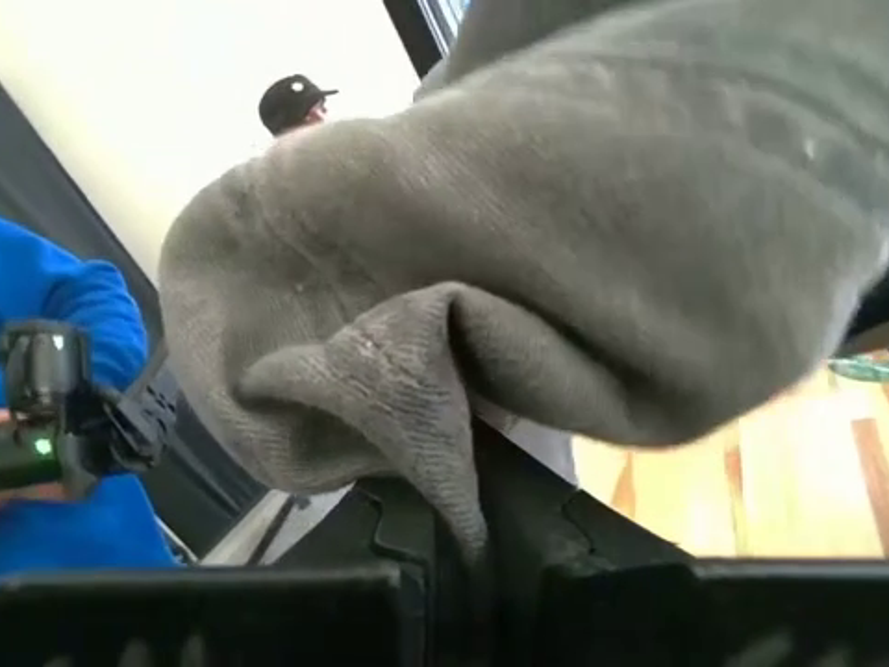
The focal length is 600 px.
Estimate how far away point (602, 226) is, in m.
0.09
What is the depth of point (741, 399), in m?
0.10
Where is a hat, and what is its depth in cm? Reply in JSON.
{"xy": [295, 93], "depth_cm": 160.0}
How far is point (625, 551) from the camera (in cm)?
6.0
